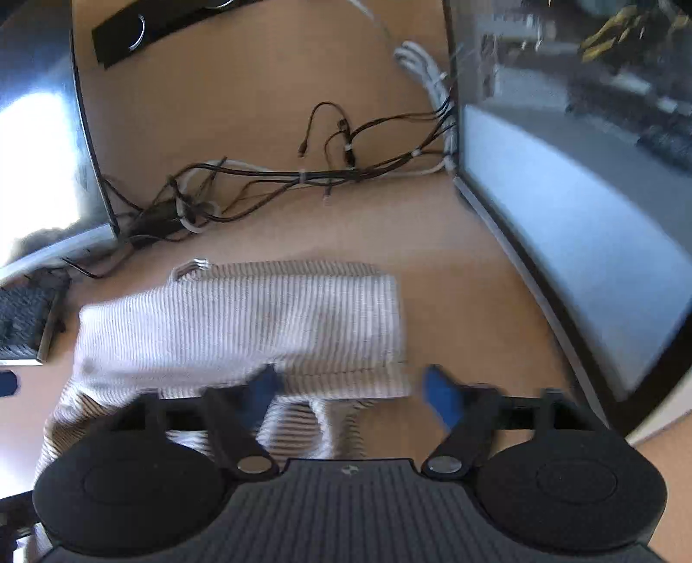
What depth does the camera see the folded rectangle near column 242, row 320 at?
=> 170 millimeters
I'd like to know the distance between point column 209, row 66 and point column 389, row 141.
=> 277 millimeters
Is distance camera to the monitor near column 583, row 242 smaller than 260 millimeters? True or false?
=> true
